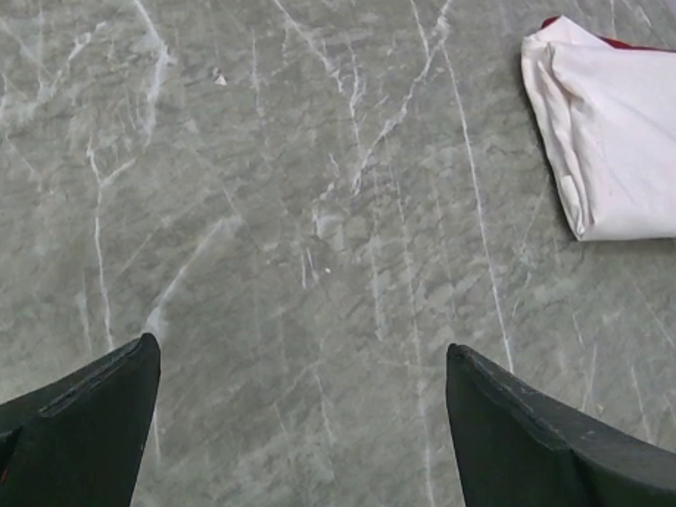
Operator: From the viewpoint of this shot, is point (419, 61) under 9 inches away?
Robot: no
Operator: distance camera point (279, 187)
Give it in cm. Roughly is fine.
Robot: about 41 centimeters
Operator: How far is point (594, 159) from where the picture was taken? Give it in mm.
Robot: about 490 millimeters
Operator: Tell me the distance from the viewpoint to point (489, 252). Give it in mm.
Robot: about 463 millimeters
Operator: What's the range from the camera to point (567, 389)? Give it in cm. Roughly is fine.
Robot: about 44 centimeters
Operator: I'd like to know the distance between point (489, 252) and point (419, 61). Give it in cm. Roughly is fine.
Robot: about 18 centimeters
